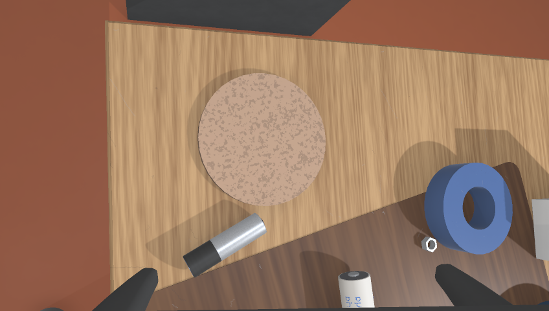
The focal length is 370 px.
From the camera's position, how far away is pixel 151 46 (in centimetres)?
22.4

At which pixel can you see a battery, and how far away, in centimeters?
(224,244), 21.5 centimeters

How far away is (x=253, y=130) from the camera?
0.778ft

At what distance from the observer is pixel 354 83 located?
270mm

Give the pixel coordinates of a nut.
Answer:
(432,245)

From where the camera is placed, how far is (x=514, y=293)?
0.998ft

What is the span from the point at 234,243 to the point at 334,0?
0.89 m

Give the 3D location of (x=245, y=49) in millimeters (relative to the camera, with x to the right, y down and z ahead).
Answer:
(-19, -70, 244)

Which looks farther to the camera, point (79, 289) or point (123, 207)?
point (79, 289)

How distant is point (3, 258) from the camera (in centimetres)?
86.8

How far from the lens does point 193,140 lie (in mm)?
228

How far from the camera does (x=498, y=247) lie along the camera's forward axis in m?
0.30

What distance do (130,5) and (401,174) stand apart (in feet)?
2.90

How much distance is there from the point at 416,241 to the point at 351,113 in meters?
0.11

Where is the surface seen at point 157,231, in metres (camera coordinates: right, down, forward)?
(-0.069, 0.045, 0.217)

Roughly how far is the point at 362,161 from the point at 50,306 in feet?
3.08

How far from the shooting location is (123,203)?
0.696 ft

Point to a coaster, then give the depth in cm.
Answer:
(261,139), 23.9 cm

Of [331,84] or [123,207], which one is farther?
[331,84]

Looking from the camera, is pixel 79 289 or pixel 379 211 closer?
pixel 379 211
